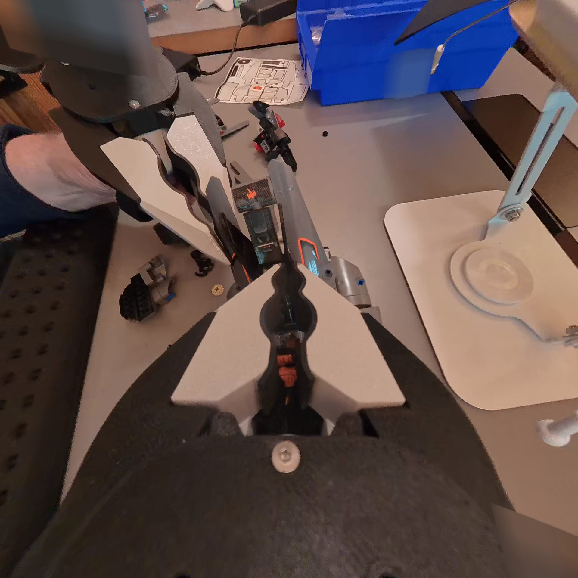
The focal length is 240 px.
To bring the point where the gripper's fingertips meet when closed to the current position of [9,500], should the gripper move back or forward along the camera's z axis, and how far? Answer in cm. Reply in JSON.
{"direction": "forward", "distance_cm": 2.0}

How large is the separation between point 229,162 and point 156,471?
37.7 cm

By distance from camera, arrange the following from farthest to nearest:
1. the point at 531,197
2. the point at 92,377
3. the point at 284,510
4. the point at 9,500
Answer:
1. the point at 531,197
2. the point at 92,377
3. the point at 9,500
4. the point at 284,510

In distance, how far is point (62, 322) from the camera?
232 millimetres

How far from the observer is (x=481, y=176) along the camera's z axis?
1.020ft

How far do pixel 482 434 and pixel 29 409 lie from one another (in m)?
0.367

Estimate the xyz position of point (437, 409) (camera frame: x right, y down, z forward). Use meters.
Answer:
(0.038, 0.031, 0.062)

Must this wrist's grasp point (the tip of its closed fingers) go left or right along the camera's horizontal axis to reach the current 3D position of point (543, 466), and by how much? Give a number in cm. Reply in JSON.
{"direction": "right", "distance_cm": 19.1}

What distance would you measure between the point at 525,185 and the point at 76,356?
17.86 inches

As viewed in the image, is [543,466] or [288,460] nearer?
[288,460]

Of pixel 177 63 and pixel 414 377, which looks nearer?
pixel 414 377

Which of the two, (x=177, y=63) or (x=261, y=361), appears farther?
(x=177, y=63)

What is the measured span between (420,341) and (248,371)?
0.207 m

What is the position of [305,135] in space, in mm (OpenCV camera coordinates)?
(25, -233, 367)

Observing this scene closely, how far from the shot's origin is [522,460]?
0.604 ft

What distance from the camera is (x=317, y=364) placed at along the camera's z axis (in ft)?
0.243

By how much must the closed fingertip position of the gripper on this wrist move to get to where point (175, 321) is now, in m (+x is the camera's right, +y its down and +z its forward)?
(-0.117, 0.048, 0.096)

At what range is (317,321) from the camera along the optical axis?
0.090 metres

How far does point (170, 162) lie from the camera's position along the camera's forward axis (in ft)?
0.580

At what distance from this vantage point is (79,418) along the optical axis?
0.699 ft

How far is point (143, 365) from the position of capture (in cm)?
23.1

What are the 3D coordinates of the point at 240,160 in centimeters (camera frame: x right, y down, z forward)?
(-7.0, -18.5, 34.9)

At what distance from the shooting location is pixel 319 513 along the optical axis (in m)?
0.042

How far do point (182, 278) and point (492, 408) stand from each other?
12.32 inches

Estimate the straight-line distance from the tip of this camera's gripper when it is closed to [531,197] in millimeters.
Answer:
341

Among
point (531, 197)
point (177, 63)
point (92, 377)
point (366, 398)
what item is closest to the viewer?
point (366, 398)

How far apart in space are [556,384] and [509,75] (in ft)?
1.644
